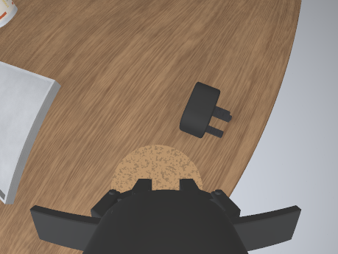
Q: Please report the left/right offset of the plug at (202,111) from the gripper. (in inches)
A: right by 1.2 in
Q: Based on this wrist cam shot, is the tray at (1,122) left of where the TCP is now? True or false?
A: true
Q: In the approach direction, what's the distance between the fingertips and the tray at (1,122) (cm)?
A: 7.6 cm
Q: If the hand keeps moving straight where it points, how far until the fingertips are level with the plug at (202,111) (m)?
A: 0.028 m
